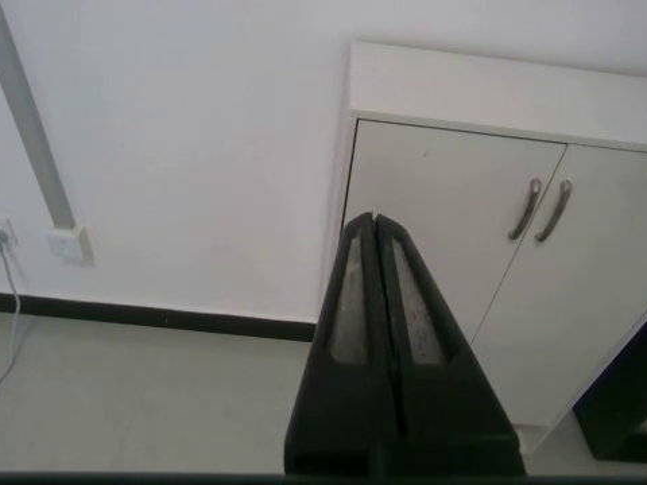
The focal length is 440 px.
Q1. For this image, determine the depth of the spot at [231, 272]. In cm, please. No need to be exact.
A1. The depth is 86 cm.

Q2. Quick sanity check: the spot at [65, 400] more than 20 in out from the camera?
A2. yep

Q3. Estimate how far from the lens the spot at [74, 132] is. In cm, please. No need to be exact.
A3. 69 cm from the camera.

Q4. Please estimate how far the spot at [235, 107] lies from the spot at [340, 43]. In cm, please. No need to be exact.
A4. approx 18 cm

